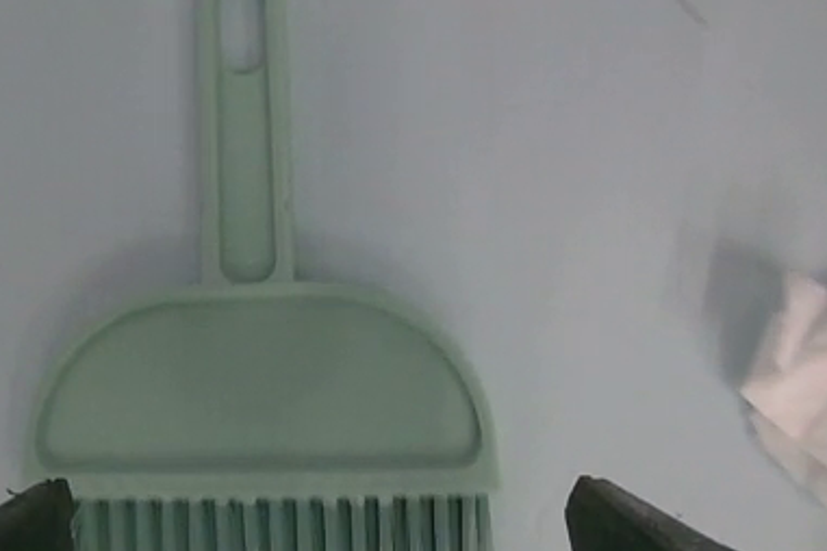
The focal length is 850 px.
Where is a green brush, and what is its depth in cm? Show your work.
Location: (270, 443)
Edges: (71, 354), (442, 335)
Size in the image = sqrt((442 - 71)^2 + (354 - 335)^2) = 371 px
True size: about 9.4 cm
Depth = focal length * true size / size in the image = 850 * 9.4 / 371 = 21.5 cm
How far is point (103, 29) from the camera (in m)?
0.208
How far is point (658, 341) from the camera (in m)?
0.202
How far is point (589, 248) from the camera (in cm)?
20.2
